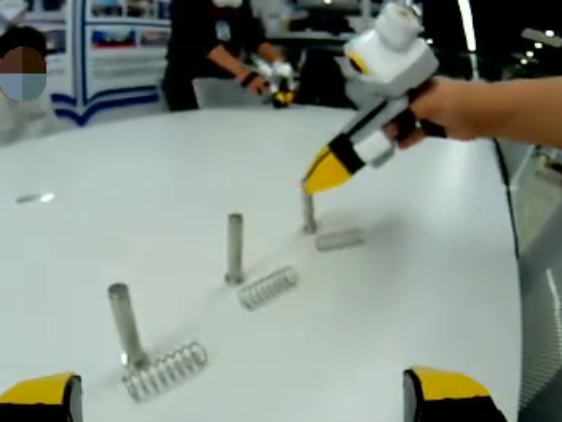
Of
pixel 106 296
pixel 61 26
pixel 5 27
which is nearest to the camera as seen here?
pixel 106 296

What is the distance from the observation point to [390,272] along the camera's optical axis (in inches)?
12.13

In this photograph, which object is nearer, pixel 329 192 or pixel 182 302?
pixel 182 302

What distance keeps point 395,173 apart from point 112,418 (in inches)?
24.01

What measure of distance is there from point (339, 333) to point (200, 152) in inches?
20.95

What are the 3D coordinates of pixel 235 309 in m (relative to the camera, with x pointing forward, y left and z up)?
(0.245, 0.033, -0.074)

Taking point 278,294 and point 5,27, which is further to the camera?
point 5,27

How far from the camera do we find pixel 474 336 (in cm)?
22.6

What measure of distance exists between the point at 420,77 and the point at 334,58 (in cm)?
202.9

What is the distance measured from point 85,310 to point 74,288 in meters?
0.034

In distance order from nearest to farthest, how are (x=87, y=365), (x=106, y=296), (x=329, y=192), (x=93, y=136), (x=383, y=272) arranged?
1. (x=87, y=365)
2. (x=106, y=296)
3. (x=383, y=272)
4. (x=329, y=192)
5. (x=93, y=136)

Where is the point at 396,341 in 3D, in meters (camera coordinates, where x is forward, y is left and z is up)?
(0.223, -0.086, -0.093)

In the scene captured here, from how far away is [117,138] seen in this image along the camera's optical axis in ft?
2.626

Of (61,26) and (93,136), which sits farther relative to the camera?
(61,26)

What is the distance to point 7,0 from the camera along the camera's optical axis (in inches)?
47.84

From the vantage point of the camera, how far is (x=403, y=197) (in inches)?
20.02

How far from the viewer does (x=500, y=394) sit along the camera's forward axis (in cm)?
17.0

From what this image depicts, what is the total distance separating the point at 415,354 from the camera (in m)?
0.211

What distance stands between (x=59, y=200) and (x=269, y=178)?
1.065ft

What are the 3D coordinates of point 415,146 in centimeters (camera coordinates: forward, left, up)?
(91.5, -39.4, 18.5)

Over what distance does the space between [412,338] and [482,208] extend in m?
0.372

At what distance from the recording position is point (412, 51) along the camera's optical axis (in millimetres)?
266

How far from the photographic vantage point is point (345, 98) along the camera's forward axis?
2.091m
